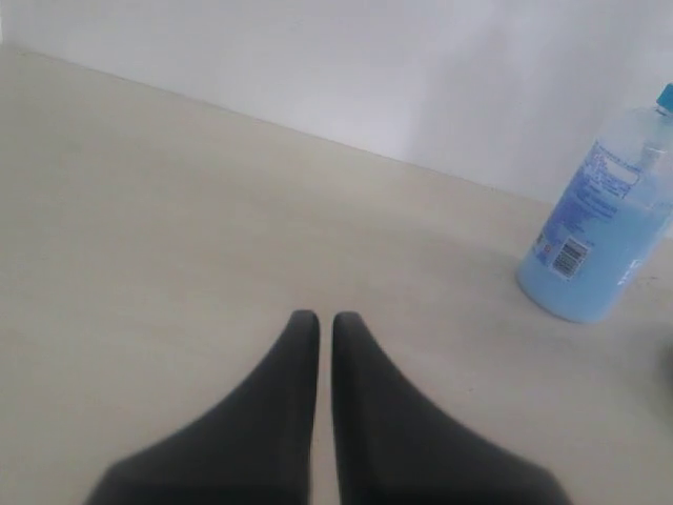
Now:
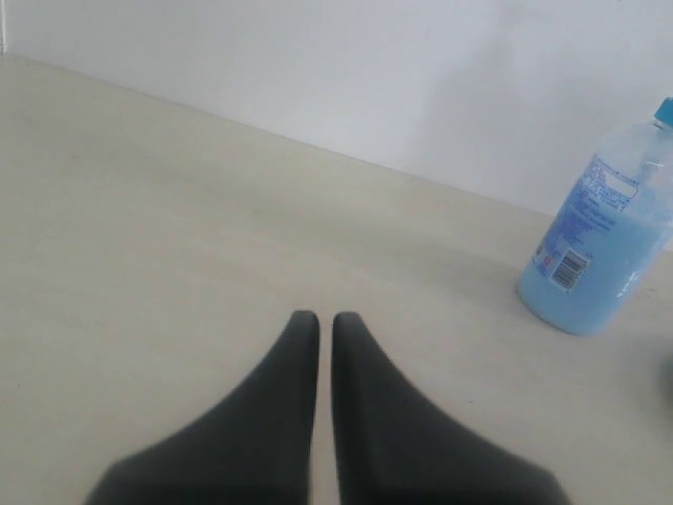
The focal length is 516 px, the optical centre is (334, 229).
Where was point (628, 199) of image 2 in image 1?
[629, 186]
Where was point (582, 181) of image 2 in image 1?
[583, 169]
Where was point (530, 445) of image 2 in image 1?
[531, 434]
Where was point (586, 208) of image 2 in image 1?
[587, 196]
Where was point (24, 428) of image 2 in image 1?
[23, 424]
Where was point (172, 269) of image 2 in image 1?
[170, 262]
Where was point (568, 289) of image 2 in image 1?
[568, 277]
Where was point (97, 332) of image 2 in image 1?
[95, 327]
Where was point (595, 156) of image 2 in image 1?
[597, 143]
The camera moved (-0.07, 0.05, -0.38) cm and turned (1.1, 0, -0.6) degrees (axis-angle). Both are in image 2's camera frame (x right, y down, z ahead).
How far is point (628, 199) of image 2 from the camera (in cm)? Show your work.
Match in image 1: (629, 186)
Lens distortion: small
Without the rotation = (629, 186) rotated by (-1.1, 0, 0.6) degrees = (629, 199)
Parallax in x = 629 - 628 = 1 px, too small to triangulate
Depth by eye ≈ 42.3 cm
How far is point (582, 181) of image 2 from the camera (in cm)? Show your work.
Match in image 1: (583, 169)
Lens distortion: small
Without the rotation = (583, 169) rotated by (-1.1, 0, 0.6) degrees = (583, 182)
Parallax in x = 583 - 582 = 1 px, too small to triangulate
Depth by eye ≈ 45.8 cm
